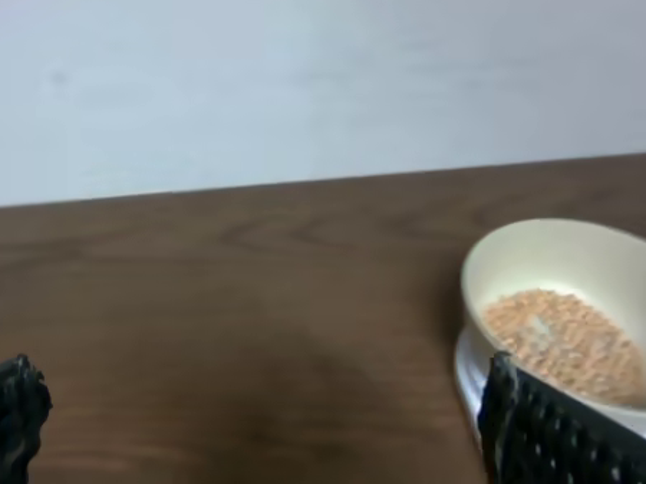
you're the gripper. is the white bowl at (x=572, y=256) less than 90 centimetres from your fingertips?
Answer: Yes.
